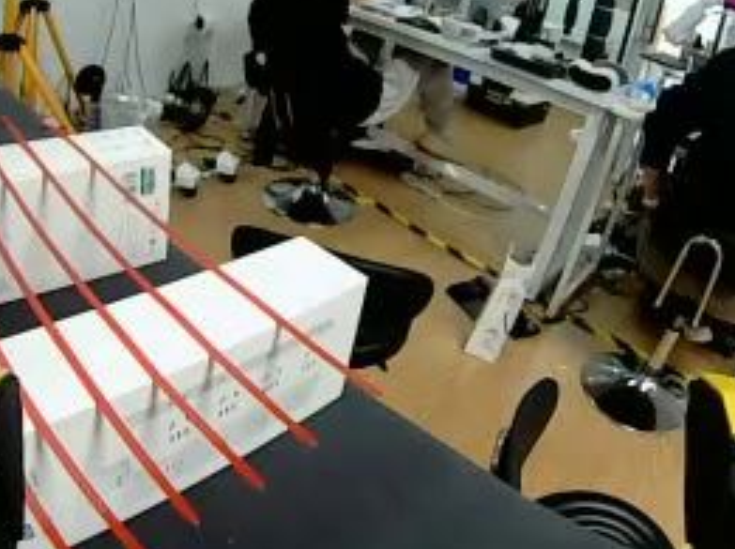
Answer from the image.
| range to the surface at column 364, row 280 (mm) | 374 |
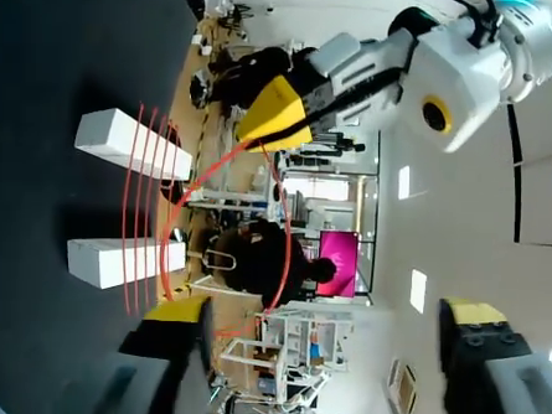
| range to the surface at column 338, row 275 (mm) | 2278 |
